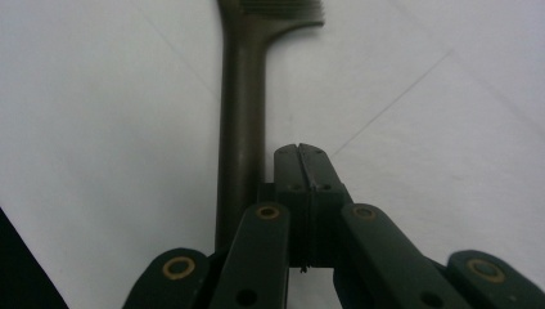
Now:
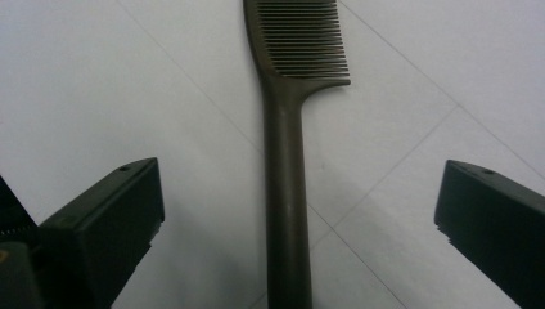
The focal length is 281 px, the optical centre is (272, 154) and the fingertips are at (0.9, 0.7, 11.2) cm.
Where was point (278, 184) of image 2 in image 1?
[231, 129]
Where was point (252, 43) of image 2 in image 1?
out of view
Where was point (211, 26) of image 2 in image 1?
out of view
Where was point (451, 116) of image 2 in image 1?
[442, 64]
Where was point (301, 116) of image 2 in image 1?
[265, 60]
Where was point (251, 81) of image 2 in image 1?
[215, 24]
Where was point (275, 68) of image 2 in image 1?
[239, 8]
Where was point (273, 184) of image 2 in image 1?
[226, 130]
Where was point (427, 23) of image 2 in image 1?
out of view
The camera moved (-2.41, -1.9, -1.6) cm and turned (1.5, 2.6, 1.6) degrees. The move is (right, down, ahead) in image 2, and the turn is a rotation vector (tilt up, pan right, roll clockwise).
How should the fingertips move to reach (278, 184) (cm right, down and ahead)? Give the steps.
Match in image 1: (231, 129)
Lens distortion: small
Without the rotation = (231, 129) rotated by (-1.5, -2.6, -1.6) degrees = (217, 138)
Parallax in x = 217 − 278 = -61 px
Pixels from centre = 217 − 272 = -55 px
Depth = (focal length × move right − pixels from centre × move ahead) / parallax = (281 × (-2.41) − (-55) × (-1.6)) / (-61) = (-677.21 − 88) / (-61) = -765.21 / (-61) = 12.5 cm
Right of the camera = (x − centre x) × depth / focal length = (278 − 272) × 12.5 / 281 = 0.3 cm
Down from the camera = (y − centre y) × depth / focal length = (184 − 154) × 12.5 / 281 = 1.3 cm
From the fingertips = (right, down, depth) − fingertips = (0.3, 1.3, 12.5) − (0.9, 0.7, 11.2) = (-0.6, 0.6, 1.3) cm
Between the fingers? maybe
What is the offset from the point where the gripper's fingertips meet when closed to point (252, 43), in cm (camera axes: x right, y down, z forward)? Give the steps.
Match in image 1: out of view, so can't triangulate
Estimated depth ≈ 14.9 cm
Right of the camera = (x − centre x) × depth / focal length = (252 − 272) × 14.9 / 281 = -1.1 cm
Down from the camera = (y − centre y) × depth / focal length = (43 − 154) × 14.9 / 281 = -5.9 cm
From the fingertips = (right, down, depth) − fingertips = (-1.1, -5.9, 14.9) − (0.9, 0.7, 11.2) = (-2.0, -6.6, 3.7) cm
Between the fingers? no
